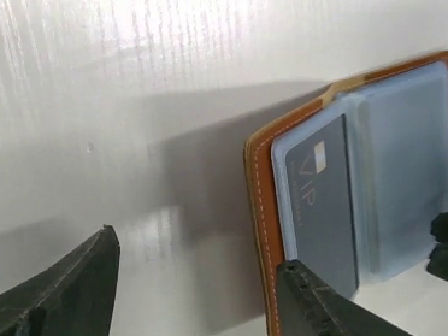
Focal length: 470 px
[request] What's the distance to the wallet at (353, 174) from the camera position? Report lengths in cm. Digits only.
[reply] 20.8
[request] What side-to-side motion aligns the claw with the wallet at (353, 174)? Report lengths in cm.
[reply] right by 6.6
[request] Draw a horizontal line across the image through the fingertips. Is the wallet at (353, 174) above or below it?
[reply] above
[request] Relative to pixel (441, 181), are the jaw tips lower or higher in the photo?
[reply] lower
